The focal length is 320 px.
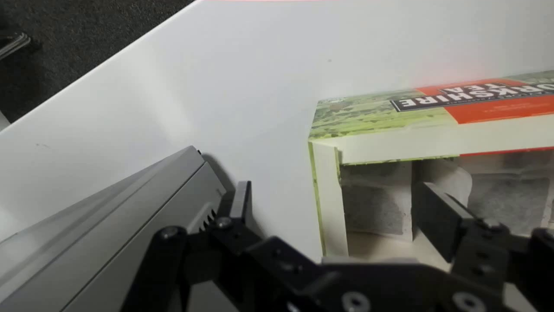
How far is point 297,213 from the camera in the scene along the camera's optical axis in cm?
37.7

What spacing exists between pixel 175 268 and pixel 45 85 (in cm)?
166.8

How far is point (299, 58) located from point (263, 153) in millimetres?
109

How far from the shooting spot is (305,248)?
39.8 centimetres

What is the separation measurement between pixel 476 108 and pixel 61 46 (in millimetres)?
1557

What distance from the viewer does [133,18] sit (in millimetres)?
1195

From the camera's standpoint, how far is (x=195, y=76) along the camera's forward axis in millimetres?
327

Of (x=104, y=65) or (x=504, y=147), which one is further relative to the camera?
(x=104, y=65)

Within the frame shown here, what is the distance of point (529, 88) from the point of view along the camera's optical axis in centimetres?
22.5

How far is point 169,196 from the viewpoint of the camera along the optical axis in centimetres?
27.5

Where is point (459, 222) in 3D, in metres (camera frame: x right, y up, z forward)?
(0.073, -0.026, 0.126)

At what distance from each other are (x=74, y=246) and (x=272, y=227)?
9.25 inches

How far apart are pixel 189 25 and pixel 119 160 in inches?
7.43

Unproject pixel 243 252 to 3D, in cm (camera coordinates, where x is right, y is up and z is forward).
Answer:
(-1.0, -2.8, 9.3)

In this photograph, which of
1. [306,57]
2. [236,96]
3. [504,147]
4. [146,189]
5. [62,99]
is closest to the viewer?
[504,147]

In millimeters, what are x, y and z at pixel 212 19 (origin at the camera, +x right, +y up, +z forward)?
(-61, 130, 300)

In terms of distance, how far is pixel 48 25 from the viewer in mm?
1287

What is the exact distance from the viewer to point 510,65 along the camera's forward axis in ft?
0.900

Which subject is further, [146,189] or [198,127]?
[198,127]

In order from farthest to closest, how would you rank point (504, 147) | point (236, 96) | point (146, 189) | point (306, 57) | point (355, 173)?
1. point (236, 96)
2. point (306, 57)
3. point (355, 173)
4. point (146, 189)
5. point (504, 147)

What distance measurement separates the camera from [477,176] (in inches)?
10.00

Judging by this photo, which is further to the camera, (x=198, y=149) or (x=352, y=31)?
(x=198, y=149)

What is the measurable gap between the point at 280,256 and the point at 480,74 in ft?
0.923
